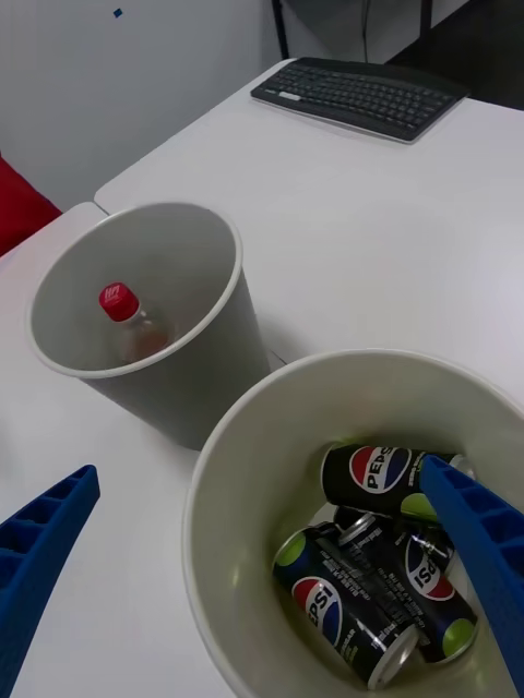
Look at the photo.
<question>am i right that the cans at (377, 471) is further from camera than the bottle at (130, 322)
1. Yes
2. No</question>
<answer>2</answer>
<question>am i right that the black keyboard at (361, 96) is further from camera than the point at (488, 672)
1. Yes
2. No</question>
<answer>1</answer>
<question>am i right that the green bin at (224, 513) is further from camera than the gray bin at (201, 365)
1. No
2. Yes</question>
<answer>1</answer>
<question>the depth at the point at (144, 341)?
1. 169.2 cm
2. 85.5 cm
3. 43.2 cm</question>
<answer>3</answer>
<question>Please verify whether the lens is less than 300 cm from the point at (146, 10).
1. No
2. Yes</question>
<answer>2</answer>
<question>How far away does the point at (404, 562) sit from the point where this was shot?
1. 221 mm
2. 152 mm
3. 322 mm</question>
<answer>3</answer>
